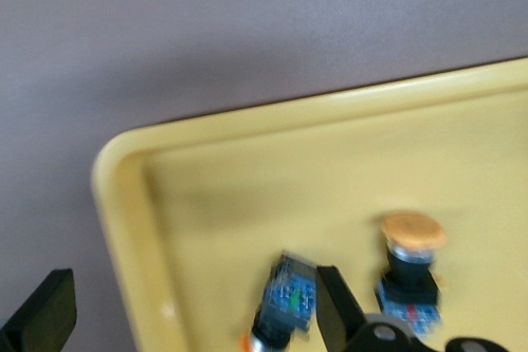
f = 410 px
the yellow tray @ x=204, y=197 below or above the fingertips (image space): above
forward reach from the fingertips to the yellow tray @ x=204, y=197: 0.14 m
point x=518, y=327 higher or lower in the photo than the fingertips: lower
